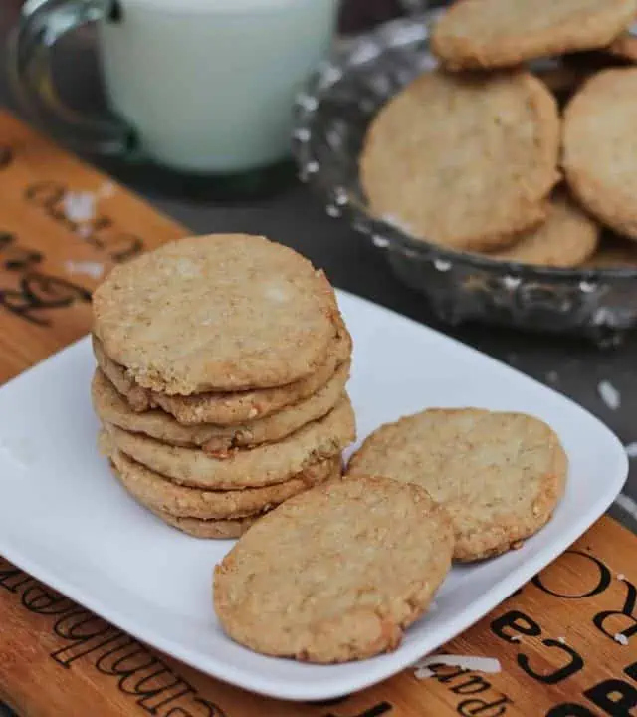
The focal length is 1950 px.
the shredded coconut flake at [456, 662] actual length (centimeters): 2.1
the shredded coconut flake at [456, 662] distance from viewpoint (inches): 18.9
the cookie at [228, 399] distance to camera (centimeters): 48.6
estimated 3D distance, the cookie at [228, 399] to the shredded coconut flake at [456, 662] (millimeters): 86
